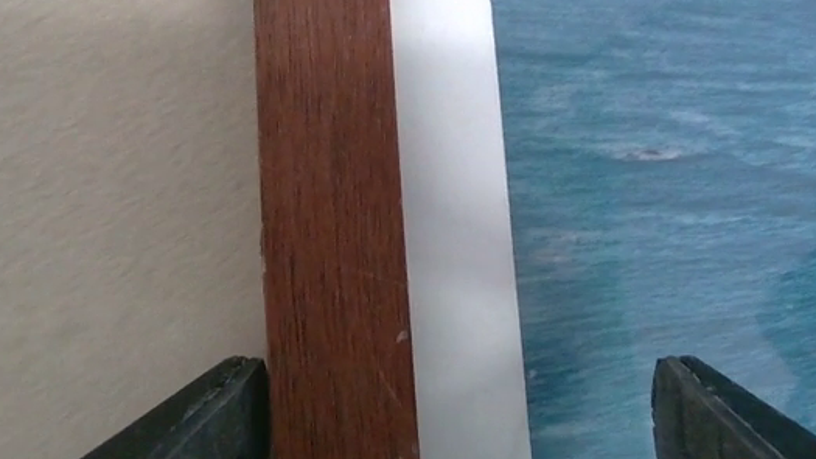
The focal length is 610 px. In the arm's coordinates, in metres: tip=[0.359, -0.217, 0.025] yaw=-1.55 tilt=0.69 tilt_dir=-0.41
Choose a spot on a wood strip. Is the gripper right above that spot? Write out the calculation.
Wood strip: pixel (334, 193)
Where the gripper would land: (445, 386)
Offset right in the image ≈ -0.022 m
Offset up in the image ≈ 0.029 m
Image right, in the arm's axes = (cos(yaw), sin(yaw)) = (cos(-1.55), sin(-1.55)) = (0.021, -1.000)
Image up, in the arm's axes = (-sin(yaw), cos(yaw)) = (1.000, 0.021)
Move = offset right * image right + offset up * image up = -0.022 * (0.021, -1.000) + 0.029 * (1.000, 0.021) = (0.029, 0.023) m
New position = tip + move = (0.359, -0.217) + (0.029, 0.023) = (0.388, -0.194) m
Distance to move = sqrt(0.029^2 + 0.023^2) = 0.037 m
Lined up (within 0.02 m)? 0.037 >= 0.02, so no
